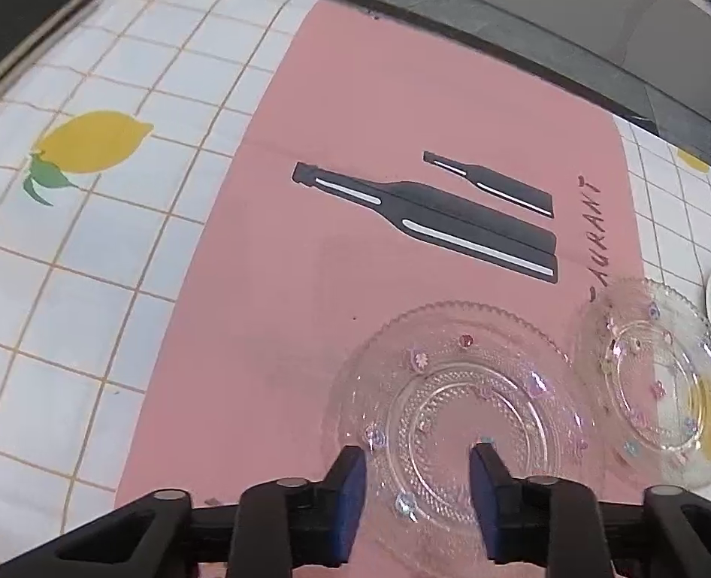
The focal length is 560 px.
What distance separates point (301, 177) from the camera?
12.75 inches

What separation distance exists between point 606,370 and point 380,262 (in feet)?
0.508

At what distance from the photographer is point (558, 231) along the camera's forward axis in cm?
36.6

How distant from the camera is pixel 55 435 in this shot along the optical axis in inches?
8.65

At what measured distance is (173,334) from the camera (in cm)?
25.9

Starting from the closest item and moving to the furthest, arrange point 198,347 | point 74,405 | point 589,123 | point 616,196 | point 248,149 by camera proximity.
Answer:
point 74,405 < point 198,347 < point 248,149 < point 616,196 < point 589,123

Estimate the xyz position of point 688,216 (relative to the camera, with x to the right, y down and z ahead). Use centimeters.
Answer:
(29.2, -6.9, 43.3)

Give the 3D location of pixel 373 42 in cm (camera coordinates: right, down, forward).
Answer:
(1.0, -19.7, 41.9)

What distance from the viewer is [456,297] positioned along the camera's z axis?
314 mm

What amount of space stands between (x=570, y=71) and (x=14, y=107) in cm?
128.5

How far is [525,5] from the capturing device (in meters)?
1.272

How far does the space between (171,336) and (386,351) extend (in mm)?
108

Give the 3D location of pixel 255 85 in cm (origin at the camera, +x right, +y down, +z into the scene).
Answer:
(-6.8, -13.5, 35.3)

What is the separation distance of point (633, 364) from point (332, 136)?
0.244 meters

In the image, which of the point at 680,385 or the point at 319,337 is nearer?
the point at 319,337

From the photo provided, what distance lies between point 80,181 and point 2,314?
0.284ft

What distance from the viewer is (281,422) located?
0.831ft

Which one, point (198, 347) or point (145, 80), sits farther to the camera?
point (145, 80)

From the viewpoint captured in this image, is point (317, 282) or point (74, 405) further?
point (317, 282)

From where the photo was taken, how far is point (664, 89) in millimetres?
1363

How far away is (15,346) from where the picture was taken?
0.232 meters

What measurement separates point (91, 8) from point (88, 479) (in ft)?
1.093

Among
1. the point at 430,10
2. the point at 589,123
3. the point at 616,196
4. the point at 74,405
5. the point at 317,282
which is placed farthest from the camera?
the point at 430,10
